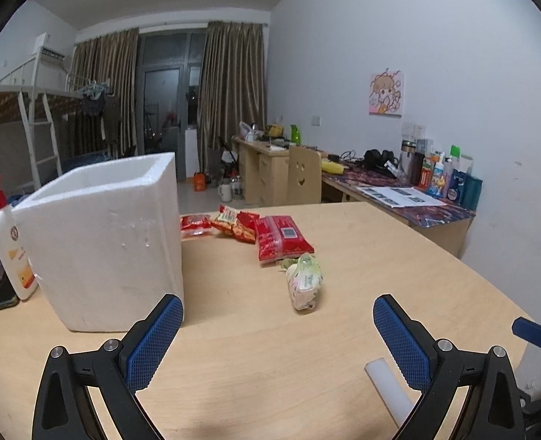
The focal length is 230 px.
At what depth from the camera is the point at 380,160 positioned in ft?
3.60

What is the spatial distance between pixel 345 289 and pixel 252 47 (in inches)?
153.94

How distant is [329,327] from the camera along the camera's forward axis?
231 mm

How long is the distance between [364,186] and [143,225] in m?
0.82

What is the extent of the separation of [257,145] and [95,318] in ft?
6.81

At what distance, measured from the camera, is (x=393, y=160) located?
1.12m

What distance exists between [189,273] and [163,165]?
0.17 m

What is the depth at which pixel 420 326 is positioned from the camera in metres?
0.07

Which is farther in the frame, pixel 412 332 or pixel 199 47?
pixel 199 47

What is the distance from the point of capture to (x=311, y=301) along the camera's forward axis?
0.809 feet

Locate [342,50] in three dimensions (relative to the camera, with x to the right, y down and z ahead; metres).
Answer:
(0.575, -1.404, 1.432)

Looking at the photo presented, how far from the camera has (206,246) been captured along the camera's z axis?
15.09 inches

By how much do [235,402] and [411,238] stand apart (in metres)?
0.47

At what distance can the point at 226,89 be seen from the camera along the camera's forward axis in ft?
10.13

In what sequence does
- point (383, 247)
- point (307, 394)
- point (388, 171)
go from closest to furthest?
point (307, 394), point (383, 247), point (388, 171)

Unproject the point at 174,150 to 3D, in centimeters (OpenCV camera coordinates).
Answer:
(-157.2, -113.8, 337.3)

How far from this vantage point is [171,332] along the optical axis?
89 millimetres

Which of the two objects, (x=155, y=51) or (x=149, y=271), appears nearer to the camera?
(x=149, y=271)

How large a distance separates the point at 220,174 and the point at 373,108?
2317 mm

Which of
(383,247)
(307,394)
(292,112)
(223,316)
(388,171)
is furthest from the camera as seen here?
(292,112)

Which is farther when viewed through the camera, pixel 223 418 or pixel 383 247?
pixel 383 247

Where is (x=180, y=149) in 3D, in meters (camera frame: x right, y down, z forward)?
(-1.448, -1.144, 3.367)

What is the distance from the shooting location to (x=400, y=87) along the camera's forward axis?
3.350ft
